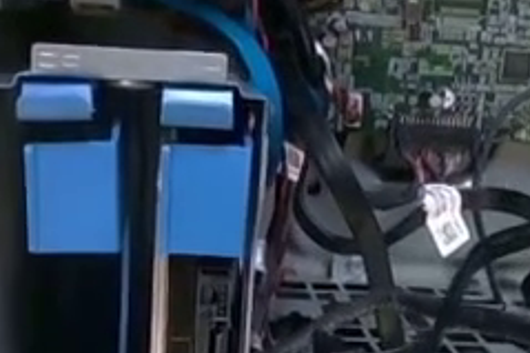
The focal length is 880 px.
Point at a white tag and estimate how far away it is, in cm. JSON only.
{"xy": [449, 227], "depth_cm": 25.9}
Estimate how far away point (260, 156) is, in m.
0.206
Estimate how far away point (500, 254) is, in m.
0.228
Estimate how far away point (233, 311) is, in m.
0.219
